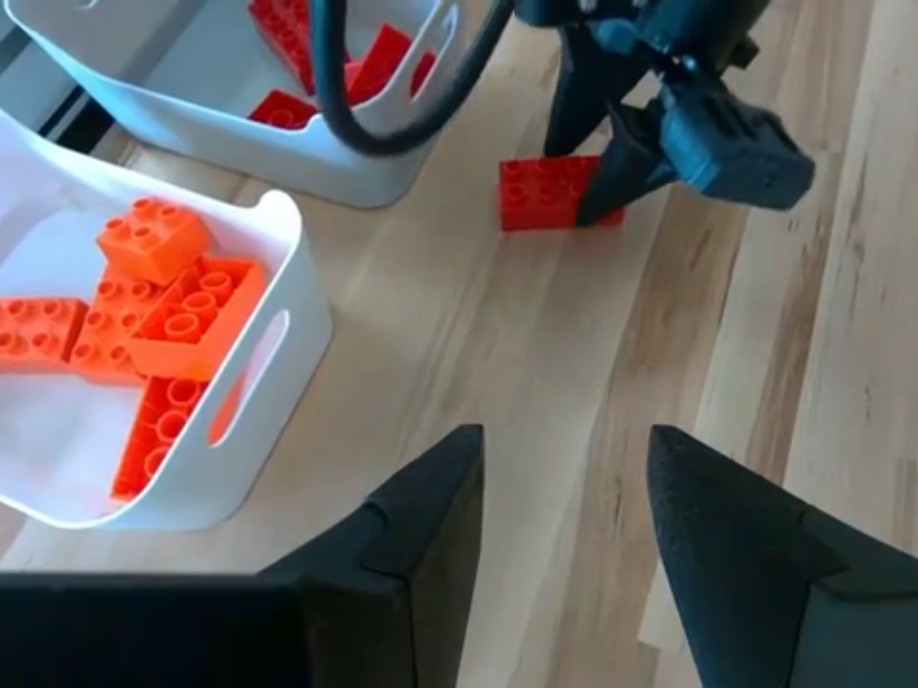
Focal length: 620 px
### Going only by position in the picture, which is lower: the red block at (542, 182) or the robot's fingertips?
the robot's fingertips

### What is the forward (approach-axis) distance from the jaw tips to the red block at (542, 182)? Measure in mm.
about 228 millimetres

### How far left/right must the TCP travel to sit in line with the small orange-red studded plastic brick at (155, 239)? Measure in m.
left by 0.169 metres

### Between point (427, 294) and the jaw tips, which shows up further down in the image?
the jaw tips

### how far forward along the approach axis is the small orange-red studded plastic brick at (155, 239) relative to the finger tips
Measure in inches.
about 6.7 inches

